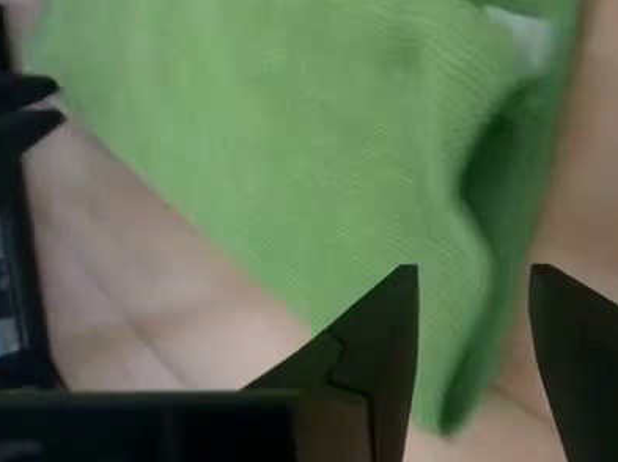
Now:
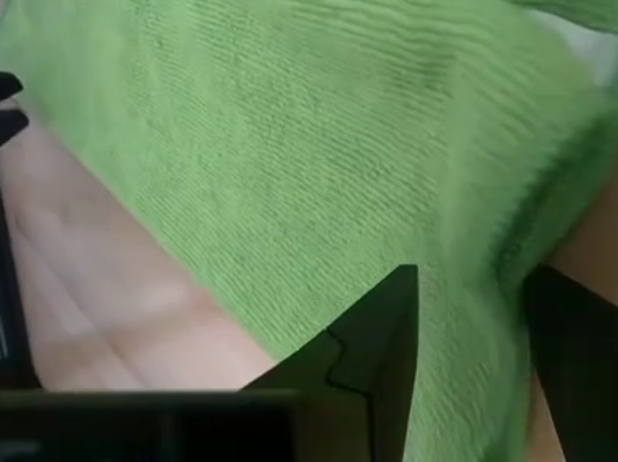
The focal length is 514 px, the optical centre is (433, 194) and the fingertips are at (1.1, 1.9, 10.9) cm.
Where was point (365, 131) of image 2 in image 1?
[359, 108]
